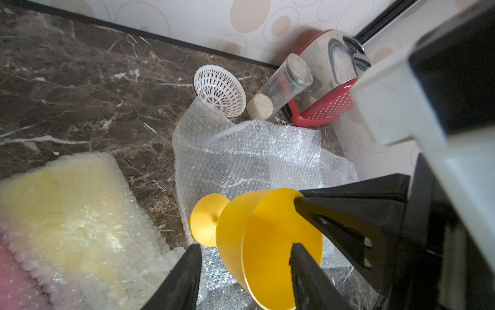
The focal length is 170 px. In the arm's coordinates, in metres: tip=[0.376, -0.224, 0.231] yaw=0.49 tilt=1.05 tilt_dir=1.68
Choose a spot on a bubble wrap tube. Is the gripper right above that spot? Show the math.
Bubble wrap tube: at (81, 236)
Spot straight below the gripper: (167, 250)
Error right in the picture ≈ -0.091 m
Error up in the picture ≈ 0.011 m
Picture right, in the arm's axes = (cos(yaw), sin(yaw)) = (cos(0.49), sin(0.49)) = (0.882, 0.471)
Picture up, in the arm's axes = (-sin(yaw), cos(yaw)) = (-0.471, 0.882)
Move = error right × picture right + error up × picture up = -0.091 × (0.882, 0.471) + 0.011 × (-0.471, 0.882) = (-0.085, -0.033) m
New position = tip + move = (0.376, -0.224) + (-0.085, -0.033) = (0.291, -0.257) m
Distance to move = √((-0.085)² + (-0.033)²) = 0.091 m
Lined up (within 0.02 m)? 0.091 ≥ 0.02, so no
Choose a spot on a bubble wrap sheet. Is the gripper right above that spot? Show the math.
Bubble wrap sheet: at (232, 159)
Spot straight below the gripper: (167, 250)
Error right in the picture ≈ 0.101 m
Error up in the picture ≈ 0.160 m
Picture right, in the arm's axes = (cos(yaw), sin(yaw)) = (cos(0.49), sin(0.49)) = (0.882, 0.471)
Picture up, in the arm's axes = (-sin(yaw), cos(yaw)) = (-0.471, 0.882)
Move = error right × picture right + error up × picture up = 0.101 × (0.882, 0.471) + 0.160 × (-0.471, 0.882) = (0.014, 0.189) m
New position = tip + move = (0.376, -0.224) + (0.014, 0.189) = (0.390, -0.035) m
Distance to move = √(0.014² + 0.189²) = 0.190 m
Lined up (within 0.02 m)? 0.190 ≥ 0.02, so no
